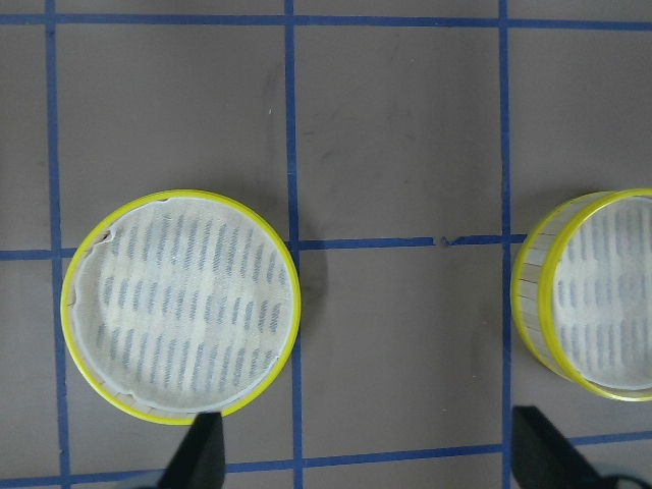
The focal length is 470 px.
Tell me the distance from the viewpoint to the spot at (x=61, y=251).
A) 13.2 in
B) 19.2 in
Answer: B)
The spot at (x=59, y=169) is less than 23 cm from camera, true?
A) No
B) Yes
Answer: A)
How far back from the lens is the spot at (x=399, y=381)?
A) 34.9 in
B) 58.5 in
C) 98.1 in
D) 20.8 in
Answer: D)
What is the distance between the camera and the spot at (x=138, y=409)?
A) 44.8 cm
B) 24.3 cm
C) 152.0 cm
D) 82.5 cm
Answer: A)
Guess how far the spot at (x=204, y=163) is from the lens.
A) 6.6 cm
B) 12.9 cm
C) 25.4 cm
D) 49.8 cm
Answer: D)
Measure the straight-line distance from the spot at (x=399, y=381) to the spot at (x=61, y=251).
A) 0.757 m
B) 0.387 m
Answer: B)
